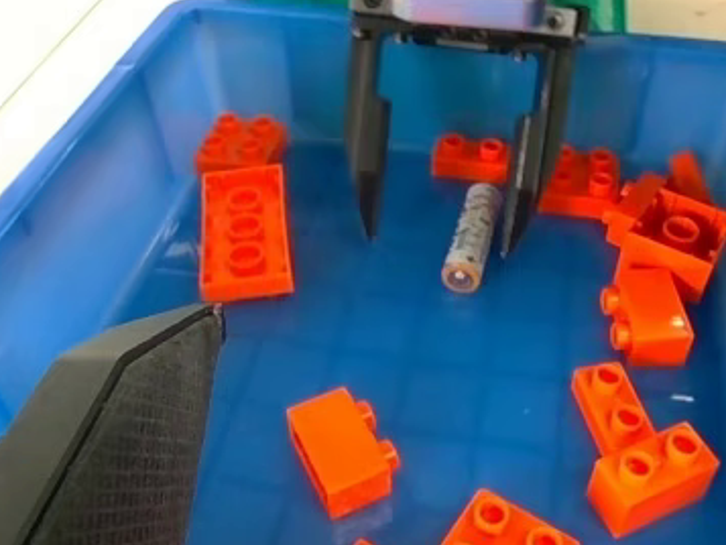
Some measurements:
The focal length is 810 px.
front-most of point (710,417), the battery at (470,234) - Point (710,417).
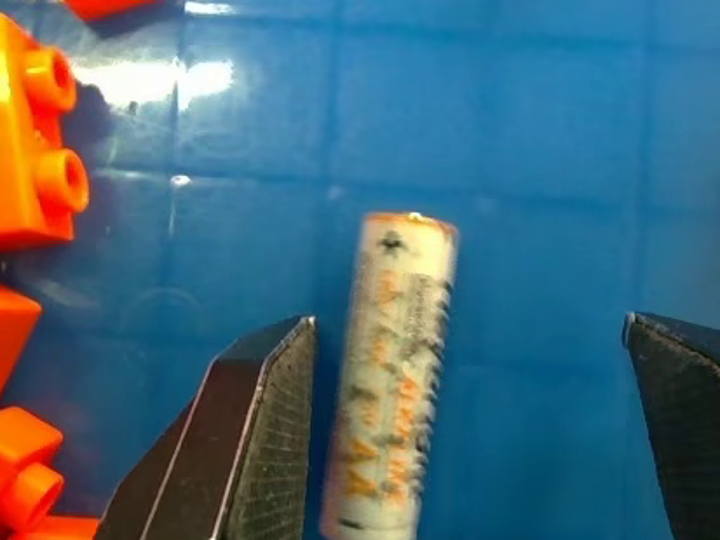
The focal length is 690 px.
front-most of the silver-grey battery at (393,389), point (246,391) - Point (246,391).
